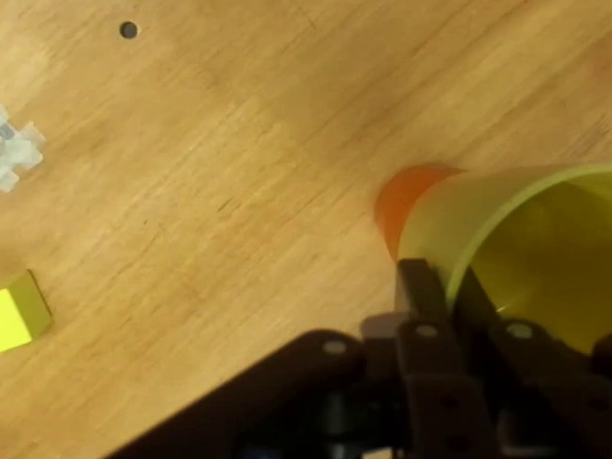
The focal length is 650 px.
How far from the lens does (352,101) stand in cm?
38.4

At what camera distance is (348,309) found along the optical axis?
0.421 metres

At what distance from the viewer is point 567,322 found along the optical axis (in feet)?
0.707

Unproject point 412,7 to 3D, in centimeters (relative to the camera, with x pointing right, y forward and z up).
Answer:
(6.1, 37.4, 12.7)

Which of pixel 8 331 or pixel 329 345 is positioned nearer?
pixel 329 345

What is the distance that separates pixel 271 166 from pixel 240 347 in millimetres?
119

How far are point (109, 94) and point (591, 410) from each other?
0.325m

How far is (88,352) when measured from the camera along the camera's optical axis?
0.405m

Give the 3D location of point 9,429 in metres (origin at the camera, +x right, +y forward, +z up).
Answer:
(-0.186, 0.412, -0.125)

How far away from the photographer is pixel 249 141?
383 millimetres

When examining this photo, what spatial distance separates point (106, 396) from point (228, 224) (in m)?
0.136

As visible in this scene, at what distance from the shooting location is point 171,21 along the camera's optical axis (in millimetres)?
358

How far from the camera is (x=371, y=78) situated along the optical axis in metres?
0.382

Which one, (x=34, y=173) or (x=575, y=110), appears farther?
(x=575, y=110)

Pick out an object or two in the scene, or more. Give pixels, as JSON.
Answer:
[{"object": "orange cup", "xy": [403, 202]}]

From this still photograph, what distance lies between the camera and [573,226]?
0.713 ft

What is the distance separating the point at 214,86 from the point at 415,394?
300mm

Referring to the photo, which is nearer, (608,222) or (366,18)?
(608,222)
